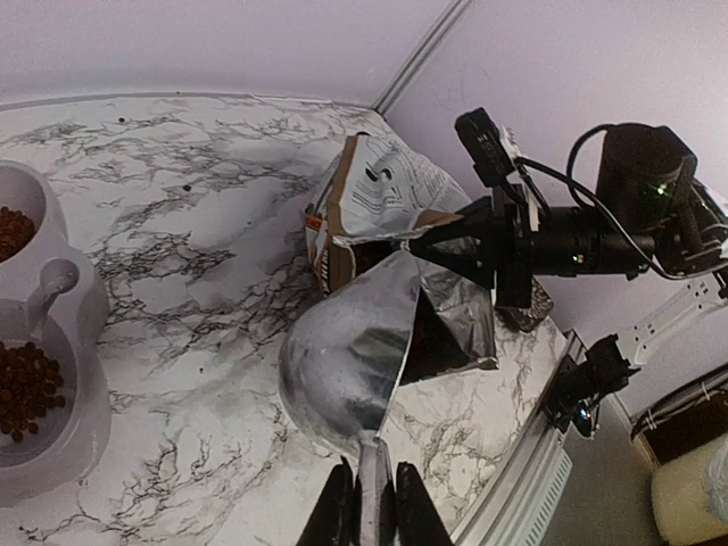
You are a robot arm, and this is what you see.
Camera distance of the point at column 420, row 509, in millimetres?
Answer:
69 mm.
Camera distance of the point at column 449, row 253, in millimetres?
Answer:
320 mm.
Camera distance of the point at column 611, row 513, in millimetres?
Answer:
496 mm.
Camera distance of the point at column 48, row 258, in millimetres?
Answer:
229 mm.
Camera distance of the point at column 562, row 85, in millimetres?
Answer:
674 mm.
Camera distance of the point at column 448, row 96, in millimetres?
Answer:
840 mm.
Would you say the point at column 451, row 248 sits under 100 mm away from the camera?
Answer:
No.
